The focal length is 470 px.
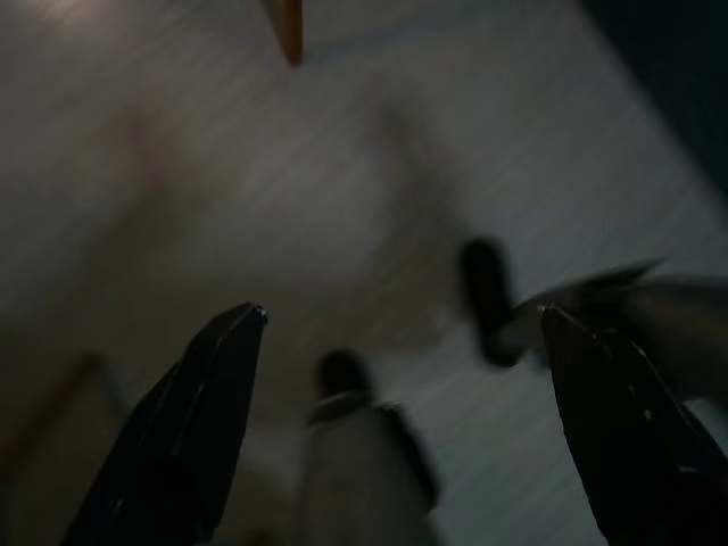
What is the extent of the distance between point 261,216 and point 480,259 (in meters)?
0.303

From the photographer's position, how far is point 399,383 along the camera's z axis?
0.638 meters

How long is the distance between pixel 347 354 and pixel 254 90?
36.8 cm

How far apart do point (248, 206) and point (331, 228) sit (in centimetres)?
11.3

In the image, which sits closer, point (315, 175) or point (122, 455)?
point (122, 455)

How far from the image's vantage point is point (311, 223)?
625 mm

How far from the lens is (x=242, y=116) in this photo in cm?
60.3

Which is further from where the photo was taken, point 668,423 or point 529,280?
point 529,280

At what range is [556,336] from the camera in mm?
104

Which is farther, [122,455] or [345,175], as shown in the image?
[345,175]

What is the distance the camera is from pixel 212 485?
7.6 centimetres

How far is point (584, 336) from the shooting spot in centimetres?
9.2

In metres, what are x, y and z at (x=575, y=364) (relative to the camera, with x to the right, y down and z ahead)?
(0.042, 0.019, 0.095)

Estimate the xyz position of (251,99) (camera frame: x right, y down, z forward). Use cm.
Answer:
(-15.2, -22.3, 60.0)

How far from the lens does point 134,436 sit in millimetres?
68

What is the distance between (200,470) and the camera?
72 mm

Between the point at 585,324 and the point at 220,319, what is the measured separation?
75 mm

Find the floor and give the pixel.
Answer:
(397, 172)
